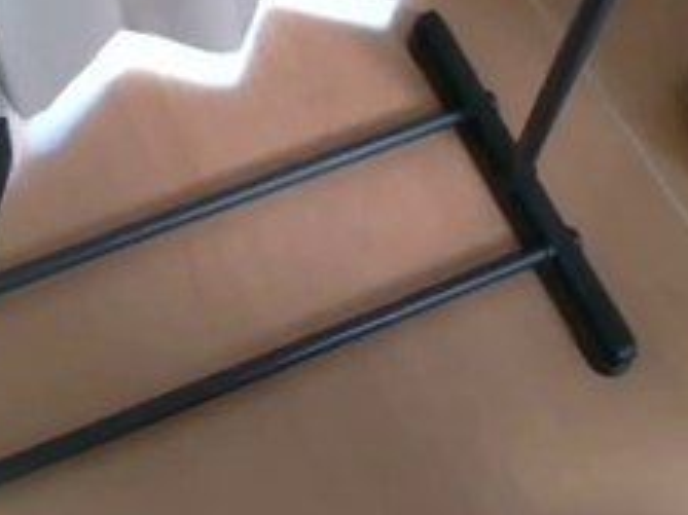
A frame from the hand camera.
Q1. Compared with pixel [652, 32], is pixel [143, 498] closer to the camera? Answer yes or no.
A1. yes

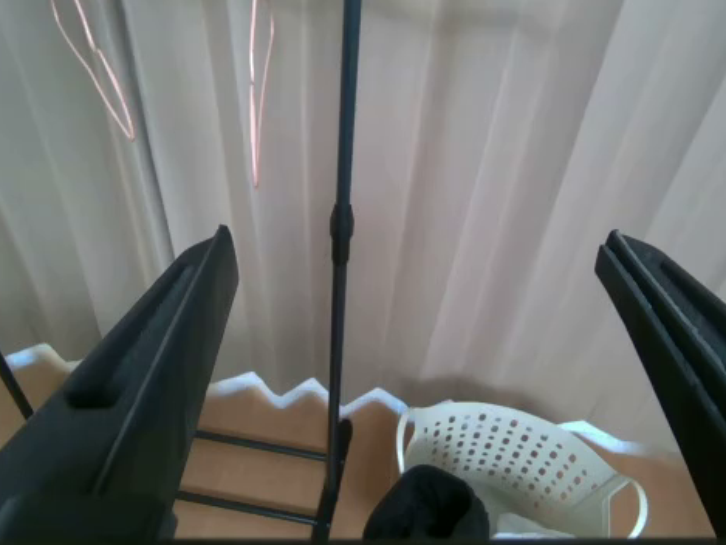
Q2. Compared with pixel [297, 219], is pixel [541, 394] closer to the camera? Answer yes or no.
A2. no

